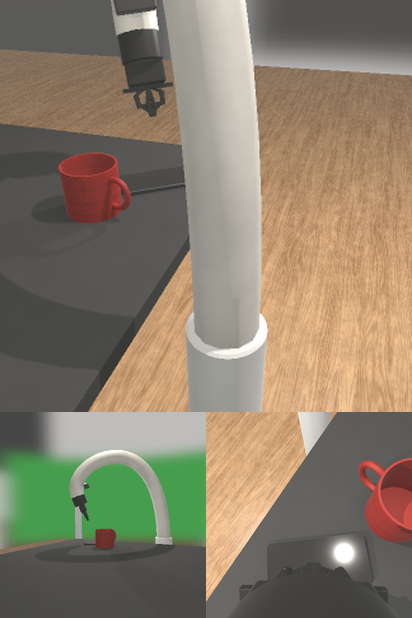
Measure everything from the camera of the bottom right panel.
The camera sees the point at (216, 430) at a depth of one thousand three hundred seventy-six millimetres.
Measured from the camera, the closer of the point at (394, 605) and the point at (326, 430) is the point at (394, 605).
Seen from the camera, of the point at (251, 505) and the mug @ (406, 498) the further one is the point at (251, 505).
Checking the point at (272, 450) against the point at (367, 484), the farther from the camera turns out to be the point at (272, 450).
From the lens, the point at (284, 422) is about one thousand three hundred thirty-one millimetres away.
